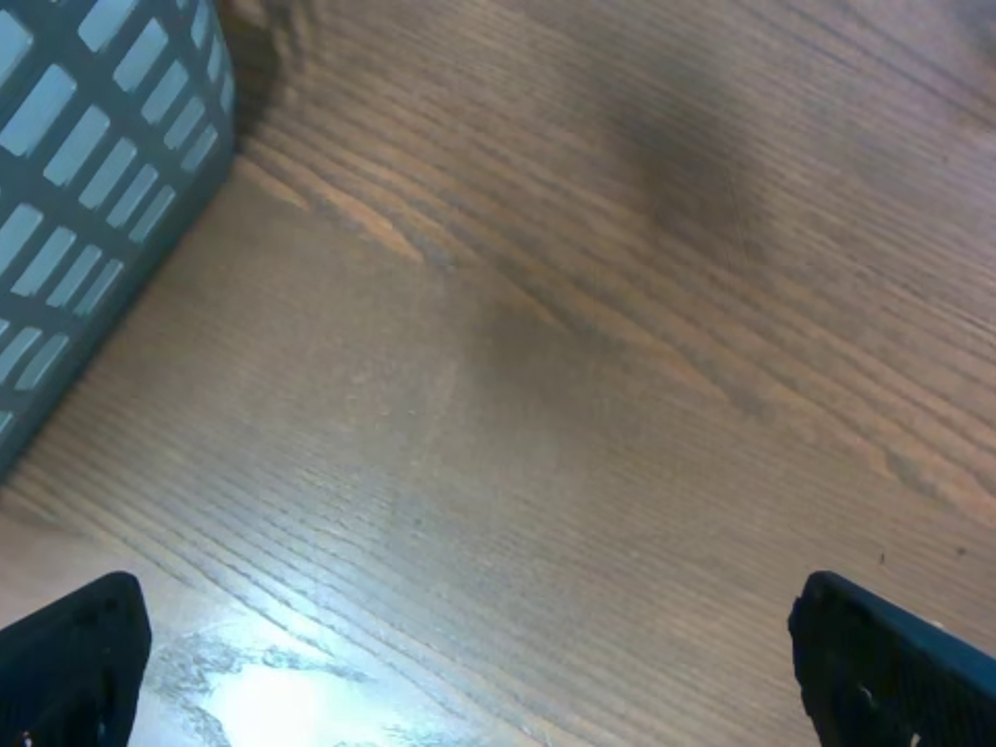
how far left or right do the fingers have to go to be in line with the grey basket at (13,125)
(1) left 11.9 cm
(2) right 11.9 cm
1
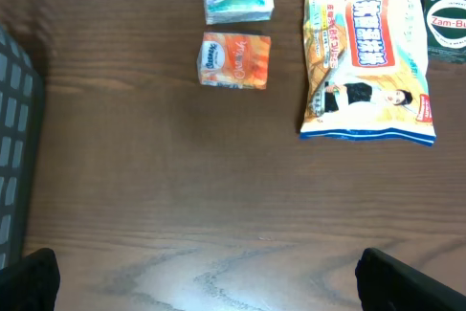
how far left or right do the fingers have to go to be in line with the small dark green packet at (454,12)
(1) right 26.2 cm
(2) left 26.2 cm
1
